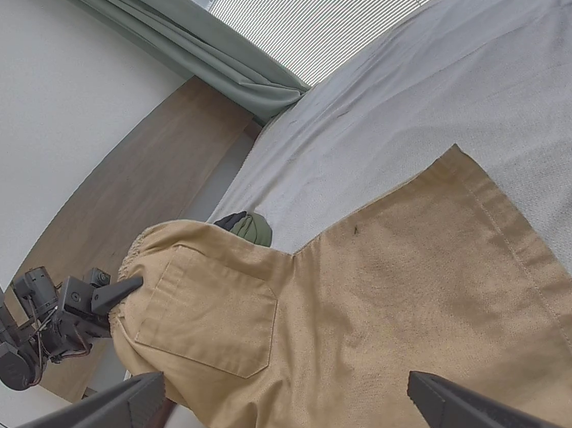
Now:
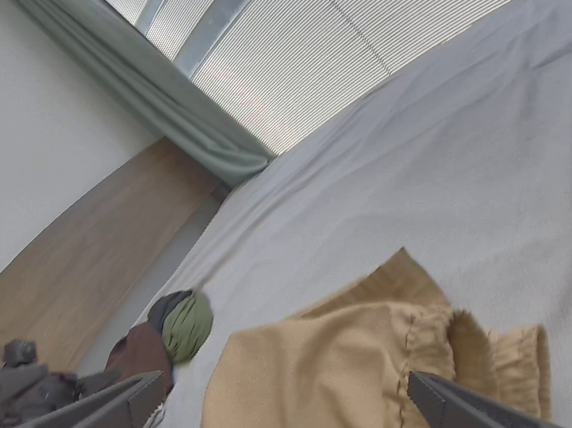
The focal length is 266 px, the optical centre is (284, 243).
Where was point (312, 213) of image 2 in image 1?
[361, 132]
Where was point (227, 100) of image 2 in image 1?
[255, 34]
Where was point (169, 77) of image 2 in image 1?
[193, 16]
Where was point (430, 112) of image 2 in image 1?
[469, 39]
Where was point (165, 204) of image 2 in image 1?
[201, 142]
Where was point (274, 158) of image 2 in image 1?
[307, 89]
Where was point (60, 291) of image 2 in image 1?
[110, 232]
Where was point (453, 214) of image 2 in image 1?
[495, 122]
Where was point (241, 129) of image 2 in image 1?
[272, 62]
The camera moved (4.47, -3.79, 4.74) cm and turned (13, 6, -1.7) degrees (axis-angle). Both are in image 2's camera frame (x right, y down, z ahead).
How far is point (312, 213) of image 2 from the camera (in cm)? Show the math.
In image 1: (361, 132)
Lens distortion: too large to triangulate
Depth by eye ≈ 43.0 cm
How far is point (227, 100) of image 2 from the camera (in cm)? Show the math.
In image 1: (255, 34)
Lens distortion: too large to triangulate
Depth by eye ≈ 114.5 cm
